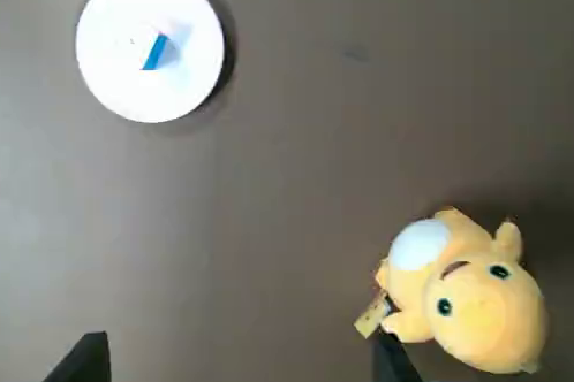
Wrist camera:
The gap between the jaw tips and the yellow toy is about 32.4 centimetres.
